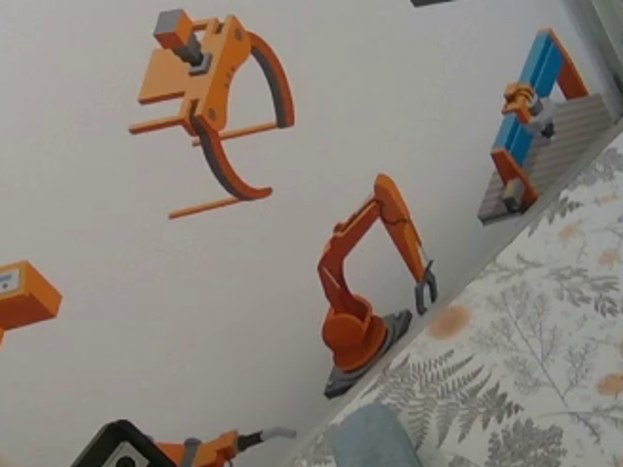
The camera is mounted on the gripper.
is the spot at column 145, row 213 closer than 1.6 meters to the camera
Yes
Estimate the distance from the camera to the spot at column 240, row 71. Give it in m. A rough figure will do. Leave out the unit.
0.68
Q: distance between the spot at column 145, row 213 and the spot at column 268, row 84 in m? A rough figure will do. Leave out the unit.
0.16
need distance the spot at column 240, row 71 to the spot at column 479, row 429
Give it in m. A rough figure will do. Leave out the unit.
0.36
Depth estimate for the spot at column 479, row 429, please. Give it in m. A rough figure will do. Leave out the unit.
0.59
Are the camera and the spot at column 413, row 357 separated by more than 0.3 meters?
Yes
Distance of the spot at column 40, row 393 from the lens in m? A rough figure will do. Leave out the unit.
0.64
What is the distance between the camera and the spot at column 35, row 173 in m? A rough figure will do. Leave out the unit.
0.61
